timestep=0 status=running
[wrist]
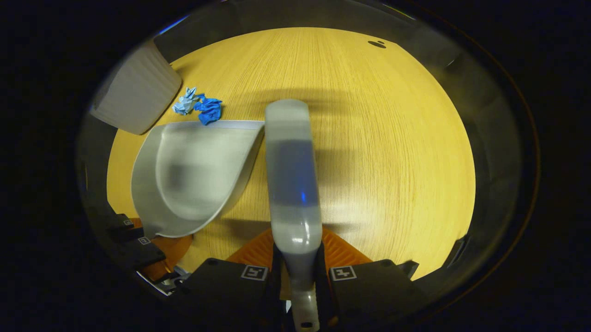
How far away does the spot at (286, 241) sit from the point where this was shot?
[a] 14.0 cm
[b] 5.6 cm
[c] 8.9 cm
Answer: [c]
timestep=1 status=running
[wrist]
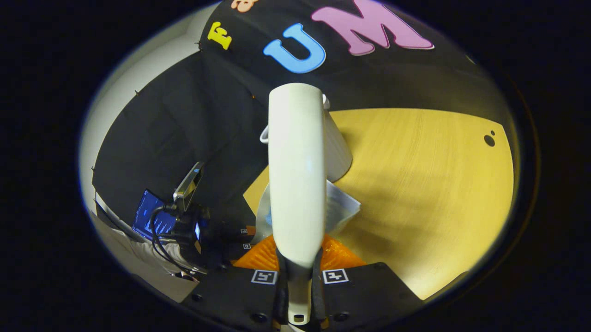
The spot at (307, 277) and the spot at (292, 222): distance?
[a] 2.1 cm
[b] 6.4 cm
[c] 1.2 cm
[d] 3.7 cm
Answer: [b]
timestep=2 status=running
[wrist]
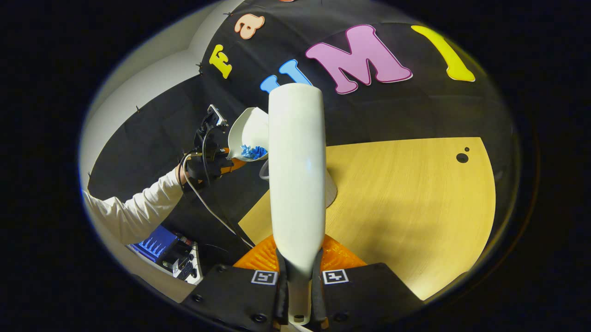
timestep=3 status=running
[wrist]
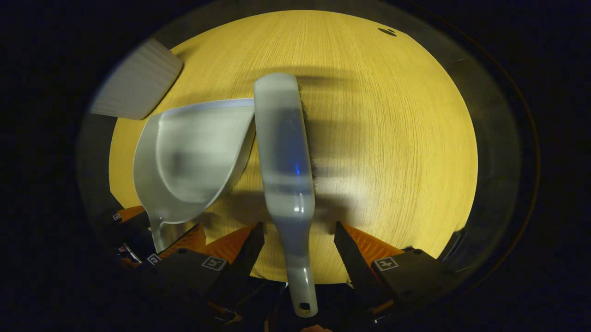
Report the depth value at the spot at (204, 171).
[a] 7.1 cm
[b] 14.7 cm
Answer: [b]
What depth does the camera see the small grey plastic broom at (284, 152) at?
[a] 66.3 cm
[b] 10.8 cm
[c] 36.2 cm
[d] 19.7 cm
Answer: [b]
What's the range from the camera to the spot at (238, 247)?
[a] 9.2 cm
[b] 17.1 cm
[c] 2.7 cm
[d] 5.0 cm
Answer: [a]
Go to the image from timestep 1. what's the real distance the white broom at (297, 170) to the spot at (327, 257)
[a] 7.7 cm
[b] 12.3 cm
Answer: [a]
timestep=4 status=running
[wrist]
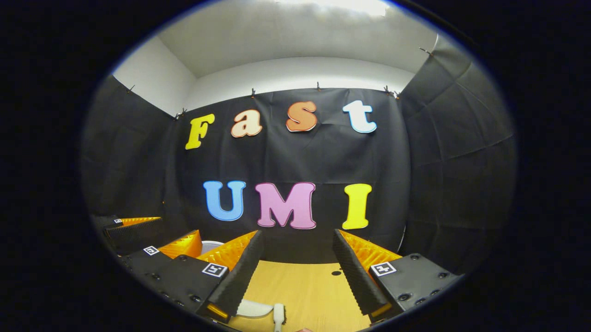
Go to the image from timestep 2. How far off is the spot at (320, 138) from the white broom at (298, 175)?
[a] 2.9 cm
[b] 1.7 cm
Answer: [a]
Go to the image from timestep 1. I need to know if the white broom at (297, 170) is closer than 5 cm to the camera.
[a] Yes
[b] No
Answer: [b]
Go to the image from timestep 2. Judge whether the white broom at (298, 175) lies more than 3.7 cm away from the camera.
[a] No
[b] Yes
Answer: [b]
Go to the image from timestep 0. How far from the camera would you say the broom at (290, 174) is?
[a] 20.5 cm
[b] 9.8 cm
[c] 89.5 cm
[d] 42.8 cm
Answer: [b]
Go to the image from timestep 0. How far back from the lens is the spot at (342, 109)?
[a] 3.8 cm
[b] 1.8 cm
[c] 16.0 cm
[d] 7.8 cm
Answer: [c]
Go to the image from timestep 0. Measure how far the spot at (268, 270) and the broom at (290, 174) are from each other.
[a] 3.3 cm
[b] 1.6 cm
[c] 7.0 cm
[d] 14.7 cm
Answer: [c]
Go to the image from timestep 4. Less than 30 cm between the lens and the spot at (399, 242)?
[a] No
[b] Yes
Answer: [a]
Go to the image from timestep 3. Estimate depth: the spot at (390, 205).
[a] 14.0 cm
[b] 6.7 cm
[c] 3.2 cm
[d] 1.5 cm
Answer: [a]
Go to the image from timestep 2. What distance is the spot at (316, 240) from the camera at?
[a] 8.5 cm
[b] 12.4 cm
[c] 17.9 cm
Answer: [a]
